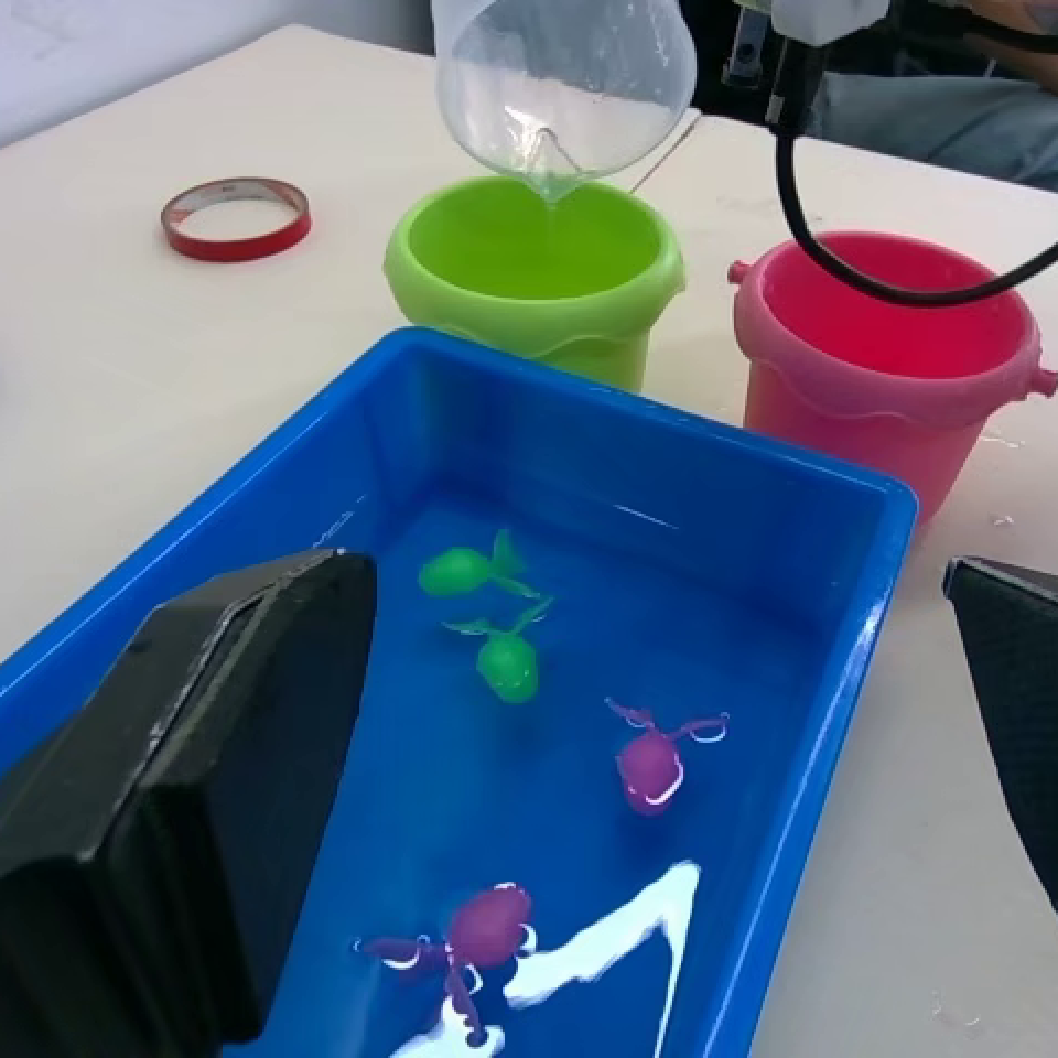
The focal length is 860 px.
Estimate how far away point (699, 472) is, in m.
0.28
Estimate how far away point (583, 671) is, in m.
0.29
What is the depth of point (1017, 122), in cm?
90.1
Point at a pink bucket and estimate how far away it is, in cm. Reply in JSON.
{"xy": [862, 380], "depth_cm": 29.3}
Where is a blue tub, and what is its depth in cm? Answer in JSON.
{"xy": [721, 563], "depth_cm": 29.2}
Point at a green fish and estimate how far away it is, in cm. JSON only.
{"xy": [461, 571], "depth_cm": 31.3}
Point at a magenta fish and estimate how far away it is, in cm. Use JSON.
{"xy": [649, 765], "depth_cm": 25.9}
